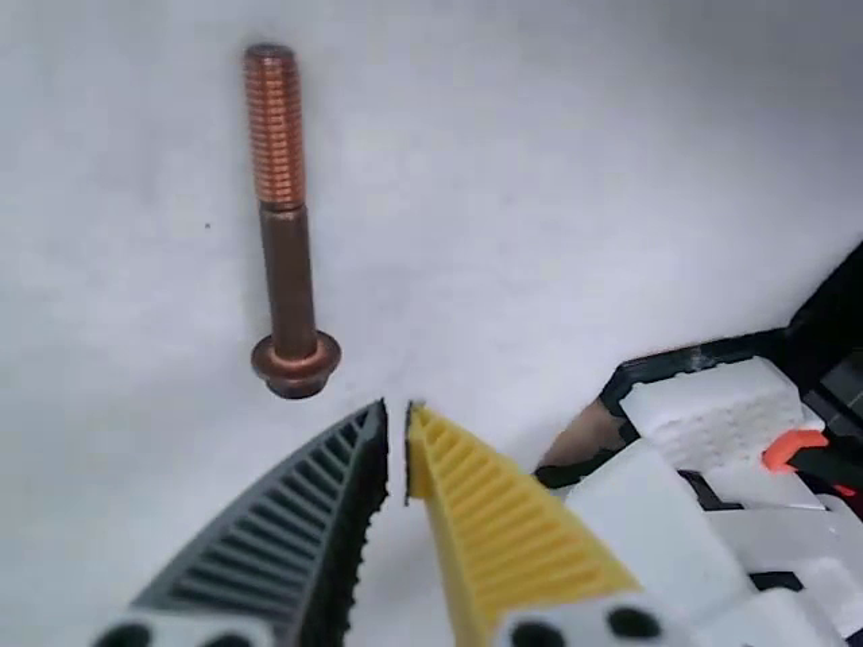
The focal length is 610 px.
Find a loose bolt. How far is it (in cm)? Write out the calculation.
Pixel: (286, 229)
Edges: (287, 48), (297, 398)
Apparent size = √((297 - 287)² + (398 - 48)²) = 350 px
Real size ≈ 8.0 cm
Distance from the camera = focal length · real size / apparent size = 610 · 8.0 / 350 = 13.9 cm
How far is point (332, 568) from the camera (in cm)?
8.9
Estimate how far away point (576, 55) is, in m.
0.14
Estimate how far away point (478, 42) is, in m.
0.13
